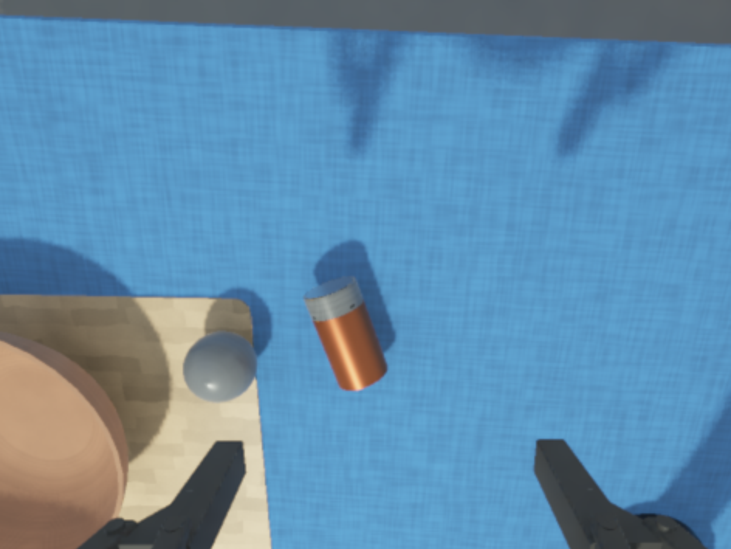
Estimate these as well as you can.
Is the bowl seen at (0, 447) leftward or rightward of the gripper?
Left.

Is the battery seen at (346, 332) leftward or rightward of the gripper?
Left.

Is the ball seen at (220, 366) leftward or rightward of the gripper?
Left.

